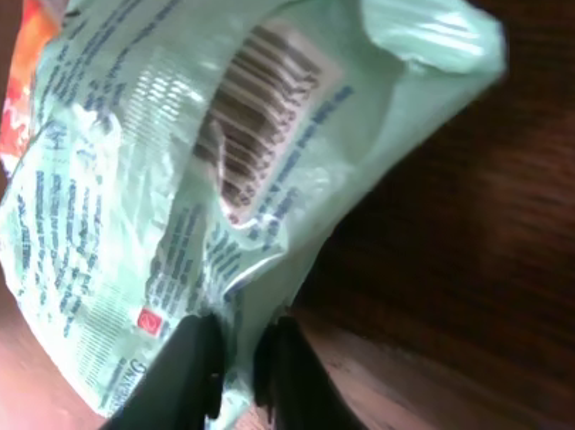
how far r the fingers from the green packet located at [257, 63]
60 millimetres

